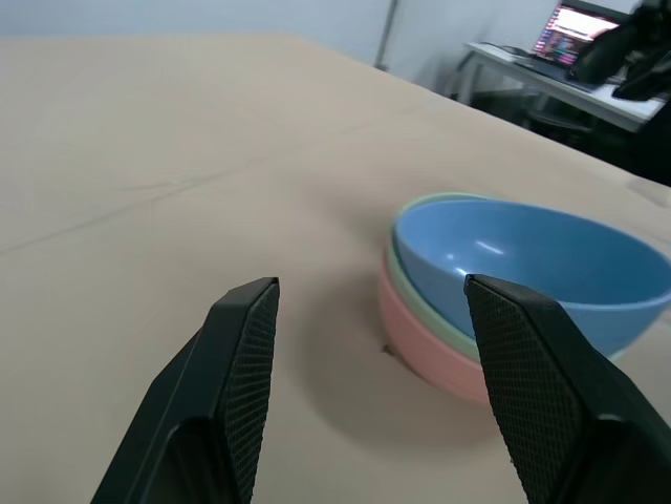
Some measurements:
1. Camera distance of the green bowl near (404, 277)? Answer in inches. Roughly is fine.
8 in
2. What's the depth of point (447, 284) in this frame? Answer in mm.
191 mm
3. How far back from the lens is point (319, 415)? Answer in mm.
214 mm
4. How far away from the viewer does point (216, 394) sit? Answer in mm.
60 mm
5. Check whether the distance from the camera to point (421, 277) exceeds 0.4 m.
no
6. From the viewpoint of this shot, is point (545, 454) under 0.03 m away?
no
